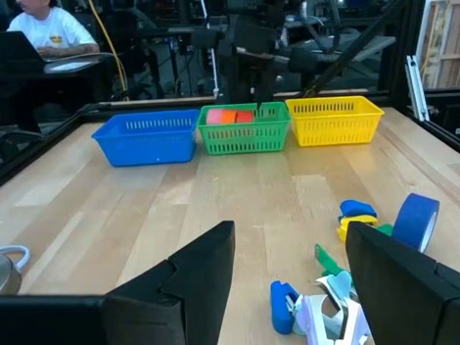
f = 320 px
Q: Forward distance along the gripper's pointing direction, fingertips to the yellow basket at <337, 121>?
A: about 423 mm
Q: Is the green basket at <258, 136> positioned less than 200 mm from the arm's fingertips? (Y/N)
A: N
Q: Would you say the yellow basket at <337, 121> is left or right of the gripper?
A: right
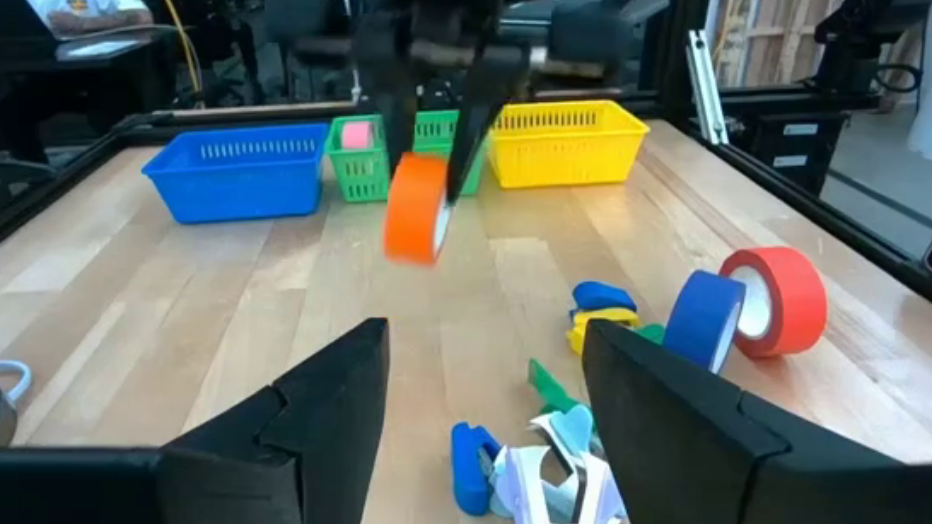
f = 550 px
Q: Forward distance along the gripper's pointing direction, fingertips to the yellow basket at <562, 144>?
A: about 423 mm
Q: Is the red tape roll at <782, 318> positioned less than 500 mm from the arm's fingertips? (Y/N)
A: Y
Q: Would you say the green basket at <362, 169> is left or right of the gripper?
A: left
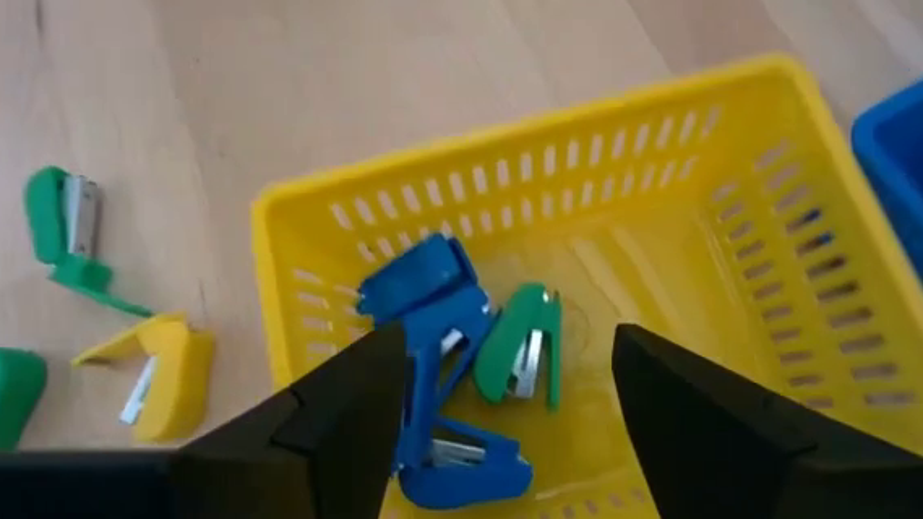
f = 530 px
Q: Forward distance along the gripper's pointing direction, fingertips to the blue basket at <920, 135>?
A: about 79 mm
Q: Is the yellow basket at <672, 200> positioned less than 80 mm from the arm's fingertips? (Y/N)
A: N
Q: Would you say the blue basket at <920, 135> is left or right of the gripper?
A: right
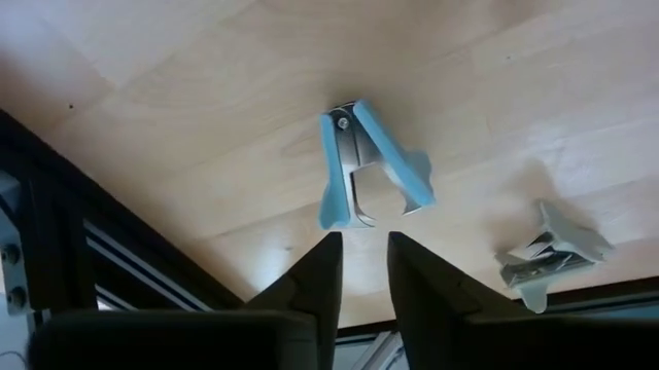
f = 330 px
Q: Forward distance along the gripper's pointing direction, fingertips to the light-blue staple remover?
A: about 28 mm
